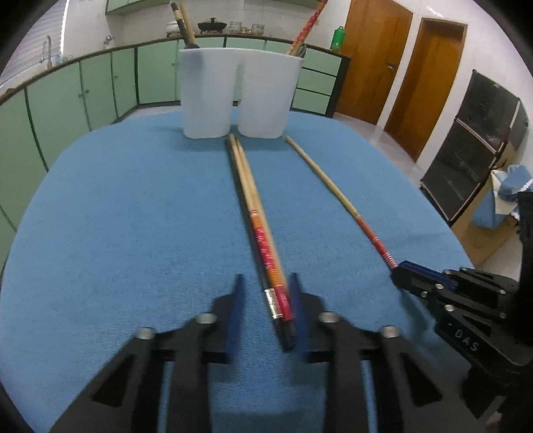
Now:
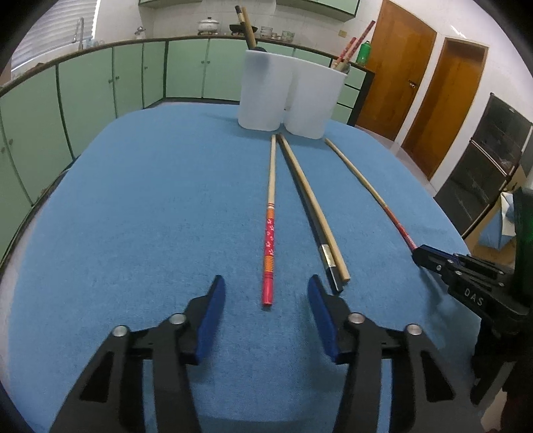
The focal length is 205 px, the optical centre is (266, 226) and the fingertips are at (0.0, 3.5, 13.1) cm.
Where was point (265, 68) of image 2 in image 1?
[201, 66]
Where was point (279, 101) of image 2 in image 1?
[225, 101]
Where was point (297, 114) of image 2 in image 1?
[249, 112]
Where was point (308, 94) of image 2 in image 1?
[260, 88]
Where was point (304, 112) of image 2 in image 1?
[257, 109]
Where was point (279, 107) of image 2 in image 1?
[226, 108]
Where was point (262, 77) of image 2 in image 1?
[200, 77]
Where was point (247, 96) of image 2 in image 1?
[187, 101]
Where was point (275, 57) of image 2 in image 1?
[212, 51]
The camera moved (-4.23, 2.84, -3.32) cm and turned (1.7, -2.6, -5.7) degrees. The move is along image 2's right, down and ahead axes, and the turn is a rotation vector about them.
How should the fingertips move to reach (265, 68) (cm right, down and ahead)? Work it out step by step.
Same point in image 1: (201, 66)
Lens distortion: too large to triangulate
Estimated depth ≈ 20.3 cm
Right of the camera ≈ -0.2 cm
Down from the camera ≈ -20.0 cm
From the fingertips = (right, down, depth) − fingertips = (-0.2, -20.0, 20.3) − (0.0, 3.5, 13.1) = (-0.2, -23.5, 7.2) cm
Between the fingers? no
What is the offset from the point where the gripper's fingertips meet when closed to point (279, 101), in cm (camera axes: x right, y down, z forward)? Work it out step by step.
Same point in image 1: (225, 101)
Lens distortion: too large to triangulate
Estimated depth ≈ 24.7 cm
Right of the camera ≈ 1.9 cm
Down from the camera ≈ -17.4 cm
From the fingertips = (right, down, depth) − fingertips = (1.9, -17.4, 24.7) − (0.0, 3.5, 13.1) = (1.9, -20.9, 11.6) cm
Between the fingers? no
